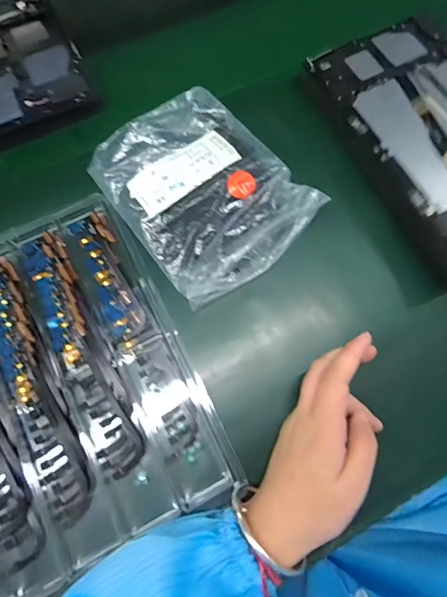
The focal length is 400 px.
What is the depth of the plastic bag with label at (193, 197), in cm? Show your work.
Opposite edges: (130, 120), (269, 269)
Actual size ~ 17.8 cm
Size in the image = sqrt((269 - 130)**2 + (269 - 120)**2) = 204 px
Depth = focal length * actual size / size in the image = 400 * 17.8 / 204 = 34.9 cm
